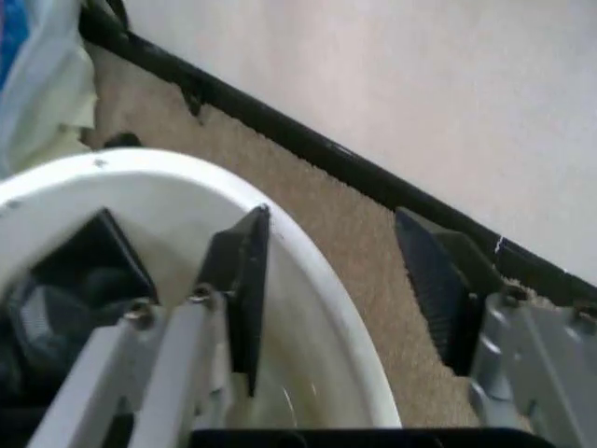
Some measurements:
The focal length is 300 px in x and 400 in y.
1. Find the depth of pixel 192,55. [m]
0.434 metres.
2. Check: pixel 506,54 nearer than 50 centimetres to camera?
yes
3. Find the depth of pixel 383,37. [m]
Pixel 383,37 sits about 0.276 metres away.
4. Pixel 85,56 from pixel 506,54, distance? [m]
Somewhere around 0.507 metres.
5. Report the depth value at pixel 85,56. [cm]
Estimated at 42.6 centimetres.
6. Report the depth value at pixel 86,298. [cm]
Depth: 16.5 centimetres.
